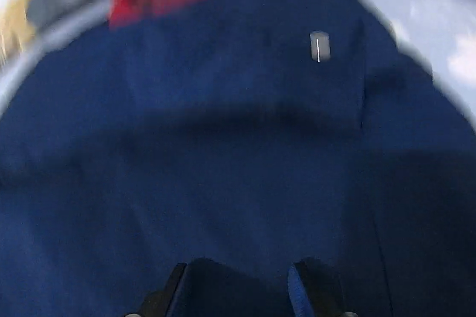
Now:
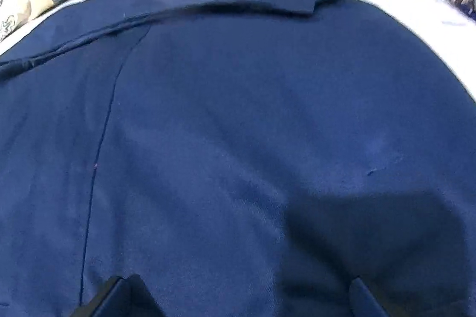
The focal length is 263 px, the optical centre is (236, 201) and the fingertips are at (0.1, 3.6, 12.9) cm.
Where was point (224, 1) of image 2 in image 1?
[230, 99]
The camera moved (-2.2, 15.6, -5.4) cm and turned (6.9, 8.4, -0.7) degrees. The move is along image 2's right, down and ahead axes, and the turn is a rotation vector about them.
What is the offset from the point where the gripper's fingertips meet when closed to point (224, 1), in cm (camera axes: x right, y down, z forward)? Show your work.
In image 1: (230, 99)
Lens distortion: too large to triangulate
Depth: about 20.8 cm
Right of the camera: about -1.2 cm
Down from the camera: about -20.2 cm
From the fingertips = (right, down, depth) - fingertips = (-1.2, -20.2, 20.8) - (0.1, 3.6, 12.9) = (-1.3, -23.8, 7.9) cm
Between the fingers? no
